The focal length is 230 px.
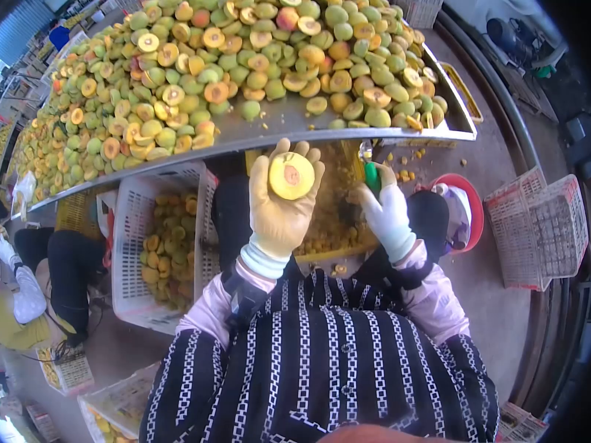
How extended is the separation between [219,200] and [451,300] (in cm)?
47.7

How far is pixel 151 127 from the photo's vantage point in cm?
44.4

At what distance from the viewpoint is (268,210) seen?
10.95 inches

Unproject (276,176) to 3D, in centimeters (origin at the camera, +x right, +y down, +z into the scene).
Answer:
(-2.4, -5.7, 28.2)

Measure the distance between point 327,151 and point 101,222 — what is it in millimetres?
947

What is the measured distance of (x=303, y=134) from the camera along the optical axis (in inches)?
18.34

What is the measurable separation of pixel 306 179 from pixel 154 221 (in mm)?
796

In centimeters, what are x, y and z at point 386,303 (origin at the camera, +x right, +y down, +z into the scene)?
(18.5, 16.0, 40.4)

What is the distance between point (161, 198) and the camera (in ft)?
2.78

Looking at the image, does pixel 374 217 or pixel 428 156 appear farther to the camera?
pixel 428 156

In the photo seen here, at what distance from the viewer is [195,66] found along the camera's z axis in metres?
0.43

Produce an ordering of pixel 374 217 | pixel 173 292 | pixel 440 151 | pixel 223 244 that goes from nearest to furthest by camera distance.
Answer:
1. pixel 374 217
2. pixel 223 244
3. pixel 173 292
4. pixel 440 151

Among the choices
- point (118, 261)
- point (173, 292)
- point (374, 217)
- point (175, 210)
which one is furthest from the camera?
point (175, 210)

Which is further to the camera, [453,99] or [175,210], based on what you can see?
[175,210]

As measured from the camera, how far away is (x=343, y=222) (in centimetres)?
73.4

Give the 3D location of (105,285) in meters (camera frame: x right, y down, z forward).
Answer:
(-0.906, 0.317, 0.772)

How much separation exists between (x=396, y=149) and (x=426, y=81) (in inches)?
17.53

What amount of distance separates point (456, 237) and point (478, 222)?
0.15 meters

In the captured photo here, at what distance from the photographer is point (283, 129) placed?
51.7 cm

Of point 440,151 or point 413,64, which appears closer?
point 413,64

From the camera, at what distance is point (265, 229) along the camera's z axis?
0.28 metres

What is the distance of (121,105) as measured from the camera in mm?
423

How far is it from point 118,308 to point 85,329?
377mm
